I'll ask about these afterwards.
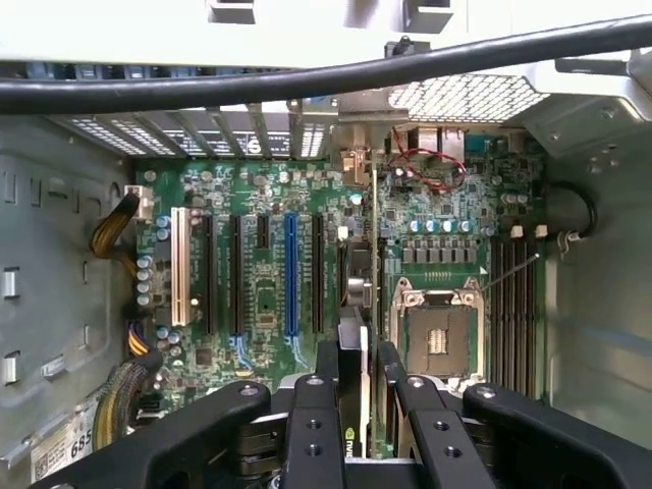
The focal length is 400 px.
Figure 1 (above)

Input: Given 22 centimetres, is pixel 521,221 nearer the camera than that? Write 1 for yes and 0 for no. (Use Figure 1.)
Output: 0
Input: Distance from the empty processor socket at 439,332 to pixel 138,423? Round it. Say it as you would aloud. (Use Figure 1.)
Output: twenty-four centimetres
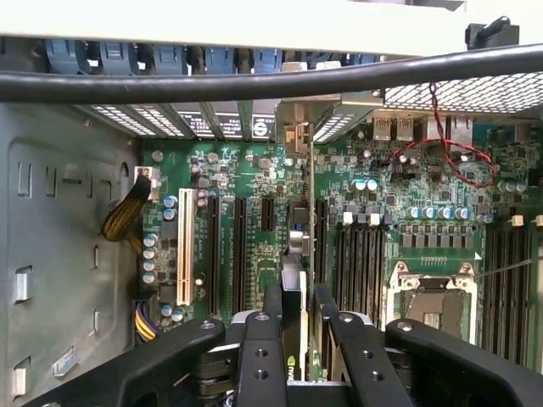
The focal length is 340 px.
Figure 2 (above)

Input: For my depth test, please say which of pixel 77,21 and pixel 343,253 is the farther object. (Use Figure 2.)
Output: pixel 343,253
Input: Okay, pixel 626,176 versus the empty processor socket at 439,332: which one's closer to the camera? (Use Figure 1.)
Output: pixel 626,176
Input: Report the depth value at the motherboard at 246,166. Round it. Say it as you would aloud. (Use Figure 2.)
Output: twenty-six centimetres
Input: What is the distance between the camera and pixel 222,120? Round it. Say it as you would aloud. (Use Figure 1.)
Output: twenty-one centimetres
